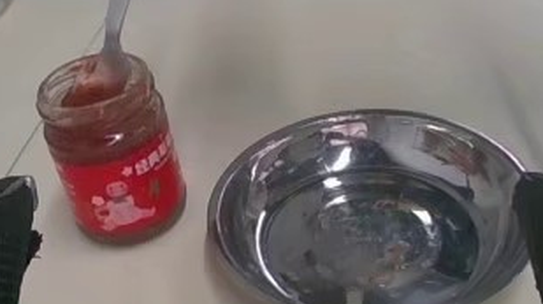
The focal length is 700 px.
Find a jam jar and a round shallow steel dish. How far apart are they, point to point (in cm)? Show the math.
Jam jar: at (108, 136), depth ≈ 30.1 cm
Round shallow steel dish: at (369, 220), depth ≈ 31.7 cm
Gap across the image ≈ 12.2 cm
Depth gap = 31.7 - 30.1 = 1.6 cm
Straight-line distance = sqrt(gap across the image^2 + depth gap^2) = sqrt(12.2^2 + 1.6^2) = 12.3 cm
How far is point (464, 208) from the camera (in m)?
0.307
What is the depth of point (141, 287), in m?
0.313
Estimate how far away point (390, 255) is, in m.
0.299
